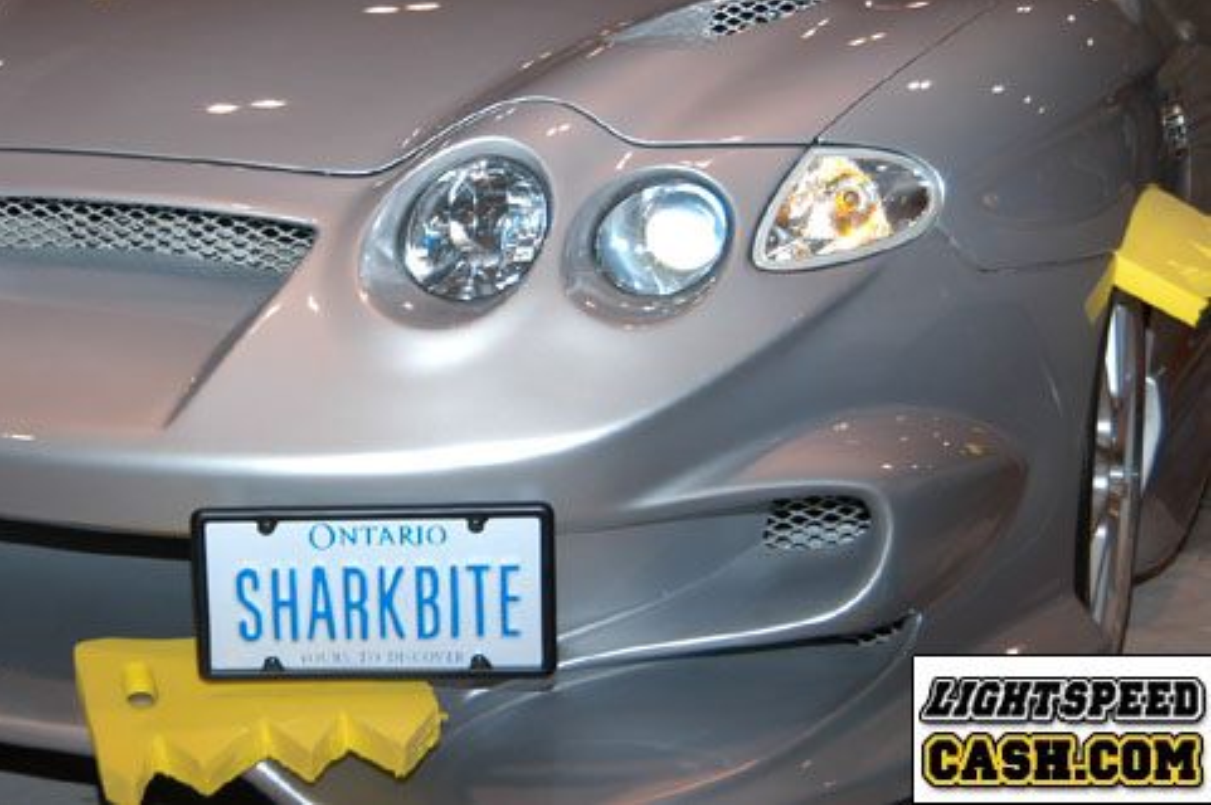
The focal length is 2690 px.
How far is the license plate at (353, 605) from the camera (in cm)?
233.5
